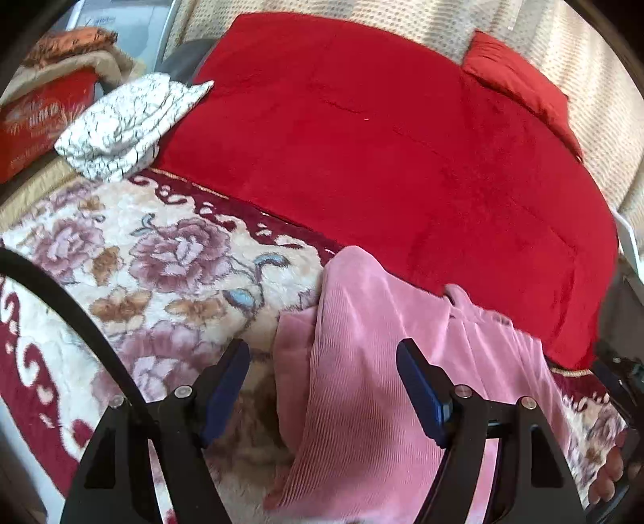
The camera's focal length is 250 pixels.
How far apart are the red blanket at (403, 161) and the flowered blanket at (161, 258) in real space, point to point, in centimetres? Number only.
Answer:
41.0
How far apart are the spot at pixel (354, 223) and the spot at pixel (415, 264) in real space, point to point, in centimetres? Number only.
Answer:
12.6
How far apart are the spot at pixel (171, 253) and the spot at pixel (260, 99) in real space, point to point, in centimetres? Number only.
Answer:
36.9
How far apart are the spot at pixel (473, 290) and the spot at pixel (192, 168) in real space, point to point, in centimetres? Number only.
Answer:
58.6
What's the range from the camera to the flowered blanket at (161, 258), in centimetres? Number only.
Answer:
24.7
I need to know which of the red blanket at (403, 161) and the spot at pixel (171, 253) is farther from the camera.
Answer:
red blanket at (403, 161)
